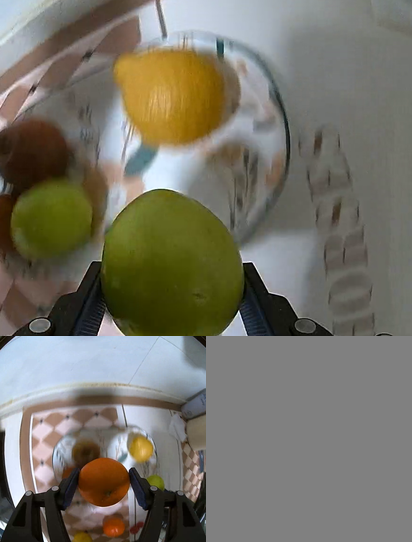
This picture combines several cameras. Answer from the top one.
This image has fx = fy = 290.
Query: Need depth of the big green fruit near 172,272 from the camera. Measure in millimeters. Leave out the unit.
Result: 83
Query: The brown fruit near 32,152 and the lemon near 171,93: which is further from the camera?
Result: brown fruit
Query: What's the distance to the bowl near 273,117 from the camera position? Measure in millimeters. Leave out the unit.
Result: 164
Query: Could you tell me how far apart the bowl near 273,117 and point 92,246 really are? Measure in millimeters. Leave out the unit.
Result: 158
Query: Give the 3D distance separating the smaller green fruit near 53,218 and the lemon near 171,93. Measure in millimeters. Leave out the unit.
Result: 107
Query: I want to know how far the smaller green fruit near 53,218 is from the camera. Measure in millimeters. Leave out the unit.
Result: 166
